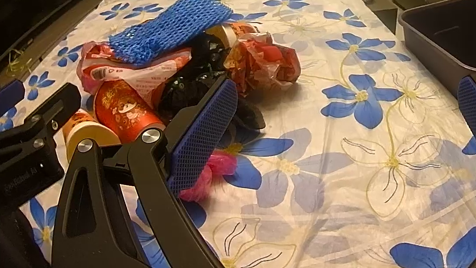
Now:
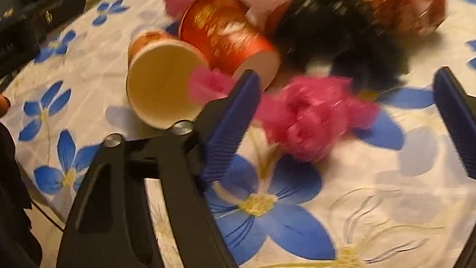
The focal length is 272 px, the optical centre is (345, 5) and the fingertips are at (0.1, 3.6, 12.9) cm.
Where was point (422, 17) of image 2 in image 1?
[274, 78]
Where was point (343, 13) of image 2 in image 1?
[208, 83]
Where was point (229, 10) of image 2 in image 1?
[124, 93]
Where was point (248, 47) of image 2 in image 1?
[140, 122]
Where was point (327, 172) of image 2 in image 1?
[208, 207]
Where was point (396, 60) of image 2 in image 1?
[251, 118]
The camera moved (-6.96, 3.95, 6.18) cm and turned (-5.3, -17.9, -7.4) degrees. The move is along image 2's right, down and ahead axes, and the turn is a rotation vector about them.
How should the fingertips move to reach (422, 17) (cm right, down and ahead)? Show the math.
Same point in image 1: (274, 78)
Lens distortion: too large to triangulate
Estimated depth: about 25.5 cm
Right of the camera: about 7.5 cm
Down from the camera: about 1.2 cm
Offset = (right, down, depth) - fingertips = (7.5, 1.2, 25.5) - (0.1, 3.6, 12.9) = (7.4, -2.4, 12.6) cm
Would closing now pinch that exact spot? no
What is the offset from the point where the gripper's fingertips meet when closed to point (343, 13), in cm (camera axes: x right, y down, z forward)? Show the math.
Same point in image 1: (208, 83)
Lens distortion: too large to triangulate
Estimated depth: about 23.2 cm
Right of the camera = (x - centre x) * depth / focal length = (343 - 345) * 23.2 / 272 = -0.2 cm
Down from the camera = (y - centre y) * depth / focal length = (13 - 5) * 23.2 / 272 = 0.7 cm
Offset = (right, down, depth) - fingertips = (-0.2, 0.7, 23.2) - (0.1, 3.6, 12.9) = (-0.3, -2.9, 10.3) cm
Would closing now pinch that exact spot? no
